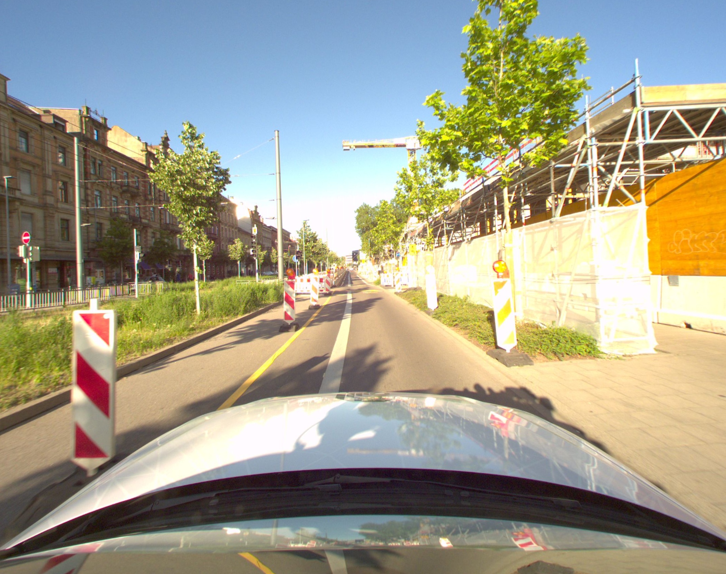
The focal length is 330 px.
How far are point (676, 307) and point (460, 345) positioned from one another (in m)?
4.41

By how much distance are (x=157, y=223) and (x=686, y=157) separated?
57521 millimetres

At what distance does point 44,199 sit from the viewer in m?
31.1

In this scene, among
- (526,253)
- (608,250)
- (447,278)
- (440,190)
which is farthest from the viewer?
(440,190)

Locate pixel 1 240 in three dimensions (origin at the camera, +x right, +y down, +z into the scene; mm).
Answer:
(-30724, -3946, 27404)

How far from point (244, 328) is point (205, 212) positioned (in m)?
4.23

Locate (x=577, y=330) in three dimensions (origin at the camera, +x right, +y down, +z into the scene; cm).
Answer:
(353, 70, 558)

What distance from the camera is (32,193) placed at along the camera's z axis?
98.7ft

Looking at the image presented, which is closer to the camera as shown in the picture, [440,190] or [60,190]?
[440,190]

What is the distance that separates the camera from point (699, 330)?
6.11 metres

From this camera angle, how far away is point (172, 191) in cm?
1019

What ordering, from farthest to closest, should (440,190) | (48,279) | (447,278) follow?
1. (48,279)
2. (440,190)
3. (447,278)

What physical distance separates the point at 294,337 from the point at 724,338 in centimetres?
769

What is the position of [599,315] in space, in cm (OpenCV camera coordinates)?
(368, 43, 525)

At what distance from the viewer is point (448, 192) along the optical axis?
49.7 feet

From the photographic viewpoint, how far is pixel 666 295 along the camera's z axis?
272 inches

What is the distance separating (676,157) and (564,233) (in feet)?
9.08

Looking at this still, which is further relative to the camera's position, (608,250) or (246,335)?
(246,335)

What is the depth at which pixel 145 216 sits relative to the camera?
4664cm

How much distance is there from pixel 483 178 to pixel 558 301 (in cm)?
312

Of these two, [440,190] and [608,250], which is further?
[440,190]

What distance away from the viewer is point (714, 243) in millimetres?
5921

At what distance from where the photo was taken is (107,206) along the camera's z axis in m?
39.1
